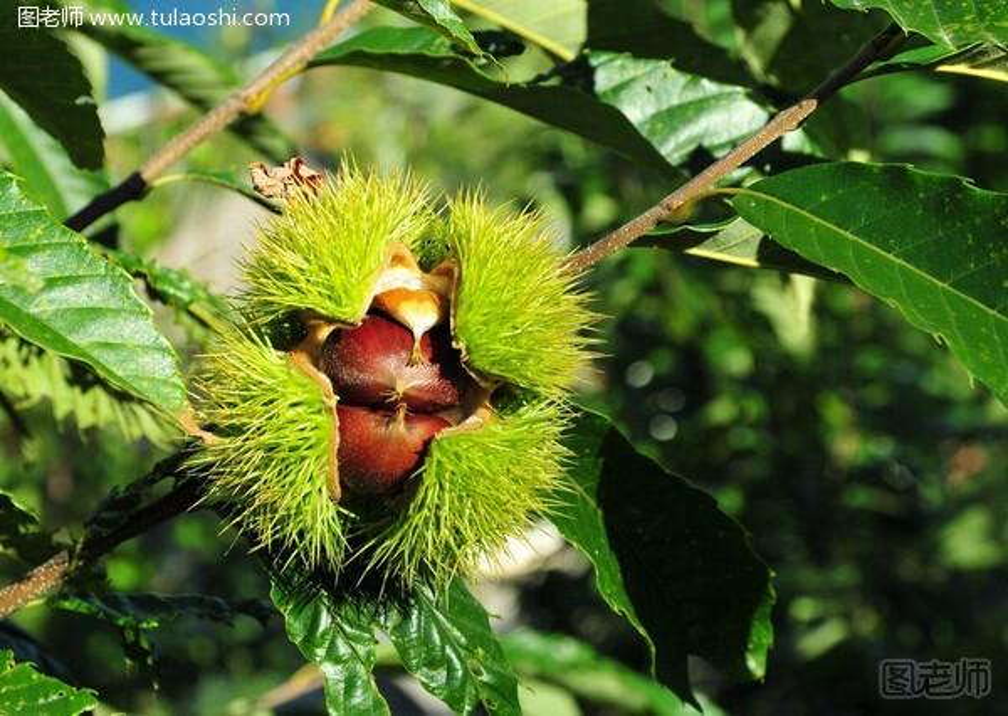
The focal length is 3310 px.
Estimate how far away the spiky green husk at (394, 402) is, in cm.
66.3
